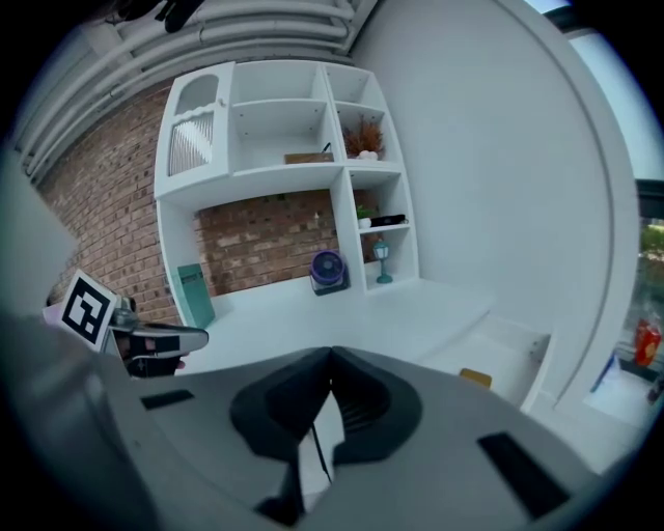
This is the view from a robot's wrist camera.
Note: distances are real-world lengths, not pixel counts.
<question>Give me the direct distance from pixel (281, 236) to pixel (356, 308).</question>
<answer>approximately 53.5 centimetres</answer>
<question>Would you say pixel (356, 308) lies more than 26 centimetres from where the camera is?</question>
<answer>yep</answer>
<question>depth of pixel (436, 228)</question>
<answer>approximately 57.9 centimetres</answer>
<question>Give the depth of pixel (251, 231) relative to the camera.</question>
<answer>approximately 73.9 centimetres</answer>
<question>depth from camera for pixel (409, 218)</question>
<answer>approximately 63.8 centimetres</answer>
